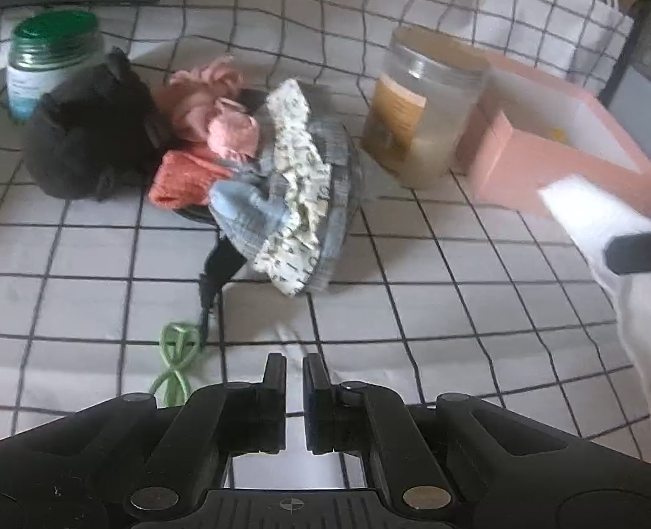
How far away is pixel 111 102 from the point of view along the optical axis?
22.0cm

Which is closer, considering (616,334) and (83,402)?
(83,402)

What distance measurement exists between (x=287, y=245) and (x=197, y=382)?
80mm

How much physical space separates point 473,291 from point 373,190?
9.6 centimetres

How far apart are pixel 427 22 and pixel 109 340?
0.444 metres

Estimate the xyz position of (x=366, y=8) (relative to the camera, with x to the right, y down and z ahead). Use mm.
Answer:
(46, -260, 423)

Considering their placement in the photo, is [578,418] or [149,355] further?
[578,418]

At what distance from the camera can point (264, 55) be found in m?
0.381

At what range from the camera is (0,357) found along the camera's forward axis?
0.175 meters

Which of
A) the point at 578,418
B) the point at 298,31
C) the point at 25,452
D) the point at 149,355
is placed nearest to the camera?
the point at 25,452

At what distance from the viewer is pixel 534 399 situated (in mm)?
233

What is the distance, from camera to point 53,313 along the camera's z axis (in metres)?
0.200

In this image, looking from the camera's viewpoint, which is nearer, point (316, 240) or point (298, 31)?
point (316, 240)

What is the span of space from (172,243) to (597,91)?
1.790ft

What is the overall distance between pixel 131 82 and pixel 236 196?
9.2cm

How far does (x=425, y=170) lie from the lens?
32.2 cm

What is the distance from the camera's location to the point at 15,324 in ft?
0.620

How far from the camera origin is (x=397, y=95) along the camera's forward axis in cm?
29.0

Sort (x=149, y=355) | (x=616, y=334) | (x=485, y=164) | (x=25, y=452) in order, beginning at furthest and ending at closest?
(x=485, y=164)
(x=616, y=334)
(x=149, y=355)
(x=25, y=452)

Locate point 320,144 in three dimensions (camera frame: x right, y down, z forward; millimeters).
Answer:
(-2, -63, 241)

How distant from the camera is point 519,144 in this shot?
30.5 centimetres

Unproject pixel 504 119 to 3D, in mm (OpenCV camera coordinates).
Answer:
(132, -104, 309)

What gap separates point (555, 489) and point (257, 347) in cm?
17.6
